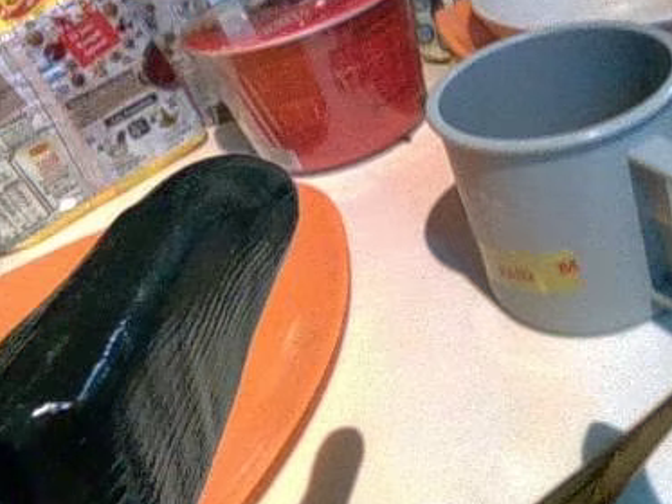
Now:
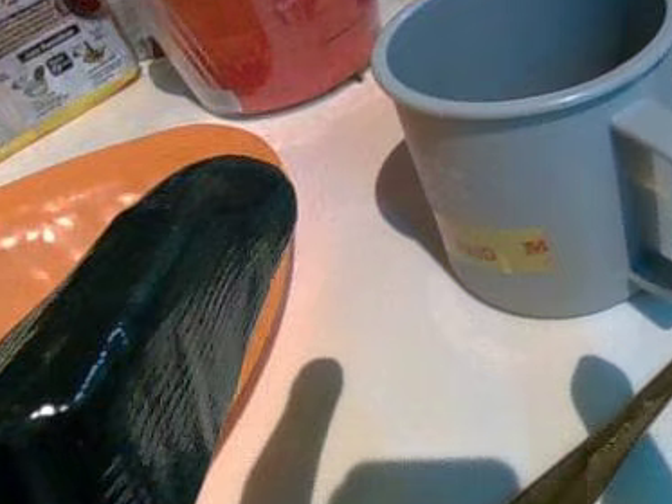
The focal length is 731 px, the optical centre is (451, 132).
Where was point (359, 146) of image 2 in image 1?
[408, 197]
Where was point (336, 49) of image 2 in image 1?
[387, 113]
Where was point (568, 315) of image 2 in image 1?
[598, 334]
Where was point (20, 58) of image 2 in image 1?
[106, 123]
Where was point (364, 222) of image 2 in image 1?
[414, 260]
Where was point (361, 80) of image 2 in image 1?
[409, 140]
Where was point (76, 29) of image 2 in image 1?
[154, 98]
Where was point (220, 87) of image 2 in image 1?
[283, 147]
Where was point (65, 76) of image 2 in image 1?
[143, 139]
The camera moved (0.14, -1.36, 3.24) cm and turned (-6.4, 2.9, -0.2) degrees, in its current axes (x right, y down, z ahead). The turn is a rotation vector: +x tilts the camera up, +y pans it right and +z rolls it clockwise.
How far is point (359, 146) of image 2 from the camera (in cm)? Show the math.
In image 1: (408, 197)
Lens distortion: small
With the camera's turn undone = (408, 197) rotated by (6.4, -2.9, 0.2) degrees = (371, 115)
Shift in y = 115 − 146 = -31 px
Pixels from centre = 115 − 132 = -17 px
Depth = (focal length × move down − pixels from centre × move ahead) ÷ shift = (731 × (-1.36) − (-17) × 3.24) ÷ (-31) = (-994.16 − (-55.08)) ÷ (-31) = -939.08 ÷ (-31) = 30.3 cm
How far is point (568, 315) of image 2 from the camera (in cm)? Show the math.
In image 1: (598, 334)
Lens distortion: small
With the camera's turn undone = (598, 334) rotated by (6.4, -2.9, 0.2) degrees = (556, 247)
Shift in y = 247 − 315 = -68 px
Pixels from centre = 247 − 132 = 115 px
Depth = (focal length × move down − pixels from centre × move ahead) ÷ shift = (731 × (-1.36) − 115 × 3.24) ÷ (-68) = (-994.16 − 372.6) ÷ (-68) = -1366.76 ÷ (-68) = 20.1 cm
